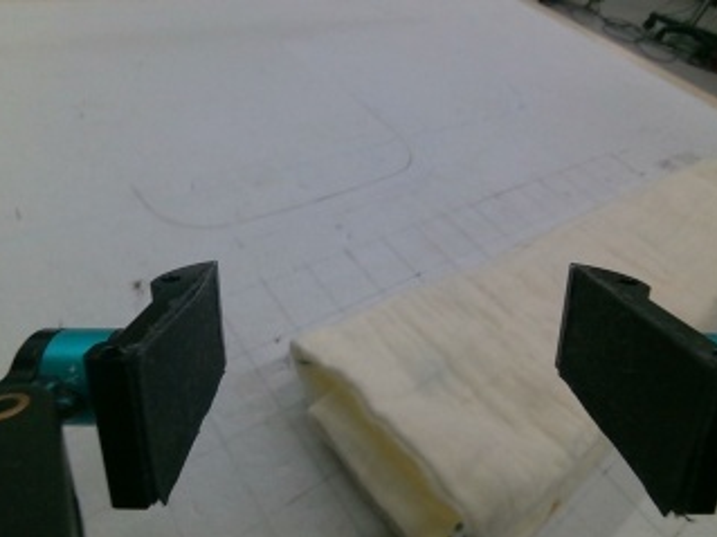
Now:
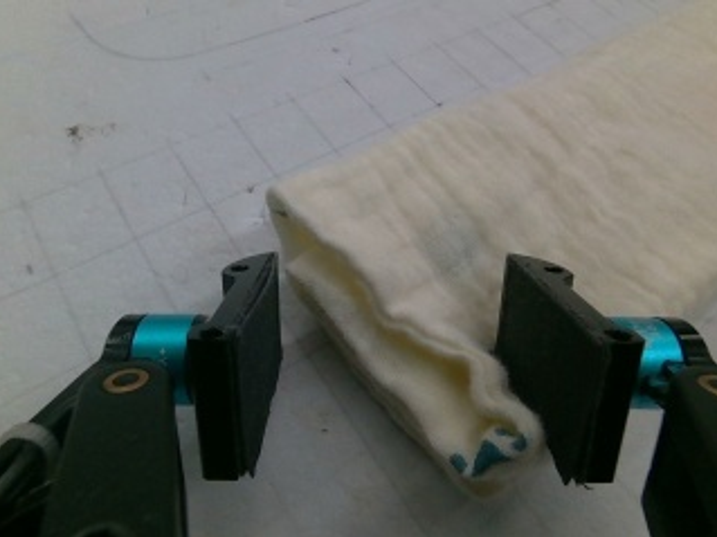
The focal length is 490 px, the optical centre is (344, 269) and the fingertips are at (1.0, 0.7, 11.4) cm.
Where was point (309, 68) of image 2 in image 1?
[318, 240]
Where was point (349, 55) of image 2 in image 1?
[348, 231]
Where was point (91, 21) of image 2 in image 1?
[148, 193]
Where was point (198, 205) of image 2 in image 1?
[237, 352]
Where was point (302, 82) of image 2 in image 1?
[313, 251]
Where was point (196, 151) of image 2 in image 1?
[234, 306]
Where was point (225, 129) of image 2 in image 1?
[256, 288]
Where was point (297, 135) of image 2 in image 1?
[311, 296]
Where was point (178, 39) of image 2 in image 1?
[217, 211]
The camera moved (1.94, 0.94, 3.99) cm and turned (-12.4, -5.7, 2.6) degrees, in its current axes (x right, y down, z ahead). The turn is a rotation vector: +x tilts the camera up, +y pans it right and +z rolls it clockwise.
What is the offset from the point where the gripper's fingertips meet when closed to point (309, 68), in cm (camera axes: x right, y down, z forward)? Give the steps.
In image 1: (318, 240)
Lens distortion: small
Corrected for the turn = (318, 240) rotated by (12.4, 5.7, -2.6) degrees = (363, 131)
Disparity in y = 131 - 68 = 63 px
Pixels from centre = 131 - 269 = -138 px
Depth = (focal length × move down - pixels from centre × move ahead) / disparity = (490 × 0.94 - (-138) × 3.99) / 63 = (460.6 - (-550.62)) / 63 = 1011.22 / 63 = 16.1 cm
Right of the camera = (x - centre x) × depth / focal length = (309 - 344) × 16.1 / 490 = -1.1 cm
Down from the camera = (y - centre y) × depth / focal length = (68 - 269) × 16.1 / 490 = -6.6 cm
Offset = (right, down, depth) - fingertips = (-1.1, -6.6, 16.1) - (1.0, 0.7, 11.4) = (-2.1, -7.3, 4.7) cm
Would closing now pinch that exact spot? no
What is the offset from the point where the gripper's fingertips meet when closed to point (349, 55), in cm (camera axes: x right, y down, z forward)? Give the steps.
In image 1: (348, 231)
Lens distortion: small
Corrected for the turn = (348, 231) rotated by (12.4, 5.7, -2.6) degrees = (394, 119)
Disparity in y = 119 - 55 = 64 px
Pixels from centre = 119 - 269 = -150 px
Depth = (focal length × move down - pixels from centre × move ahead) / disparity = (490 × 0.94 - (-150) × 3.99) / 64 = (460.6 - (-598.5)) / 64 = 1059.1 / 64 = 16.5 cm
Right of the camera = (x - centre x) × depth / focal length = (349 - 344) × 16.5 / 490 = 0.2 cm
Down from the camera = (y - centre y) × depth / focal length = (55 - 269) × 16.5 / 490 = -7.2 cm
Offset = (right, down, depth) - fingertips = (0.2, -7.2, 16.5) - (1.0, 0.7, 11.4) = (-0.8, -7.9, 5.1) cm
Would closing now pinch that exact spot? no
